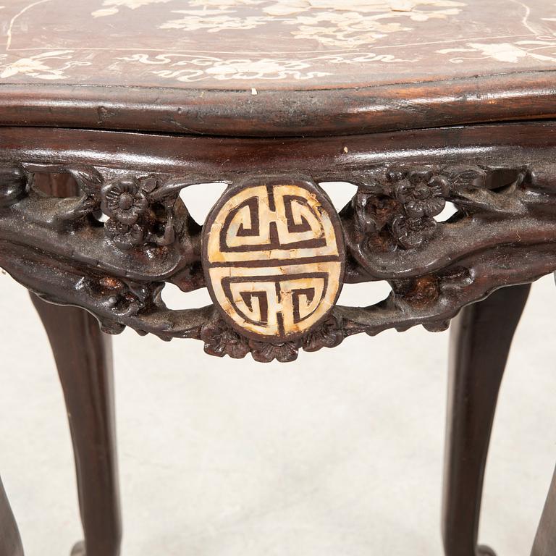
**Question:** How far is the carved flower at (422, 194) away from the round bone medallion at (274, 257)? Reply in plain English.
**Answer:** The distance separating the carved flower at (422, 194) and the round bone medallion at (274, 257) is roughly 2.9 inches.

**Question:** What's the minimum gripper opening that fits around the carved flower at (422, 194)? Reply in plain English.
**Answer:** The true width of the carved flower at (422, 194) is 0.9 inches.

**Question:** What width must the gripper clear to close on the round bone medallion at (274, 257)? Reply in plain English.
**Answer:** The breadth of the round bone medallion at (274, 257) is about 2.6 inches.

**Question:** Give me the range from the camera to the carved flower at (422, 194). Reply in plain English.
**Answer:** The z-distance from the camera to the carved flower at (422, 194) is 28.1 inches.

